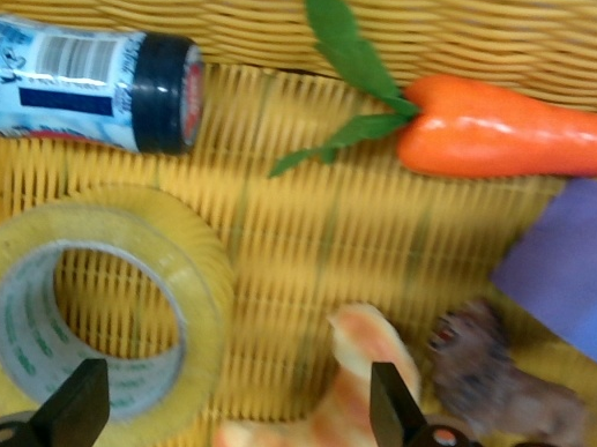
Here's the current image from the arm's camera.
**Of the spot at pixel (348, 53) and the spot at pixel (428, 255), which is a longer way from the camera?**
The spot at pixel (428, 255)

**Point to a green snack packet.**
Not visible

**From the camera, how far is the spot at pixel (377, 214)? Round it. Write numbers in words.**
Twenty-two centimetres

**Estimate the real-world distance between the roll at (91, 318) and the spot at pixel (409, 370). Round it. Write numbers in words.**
Sixteen centimetres

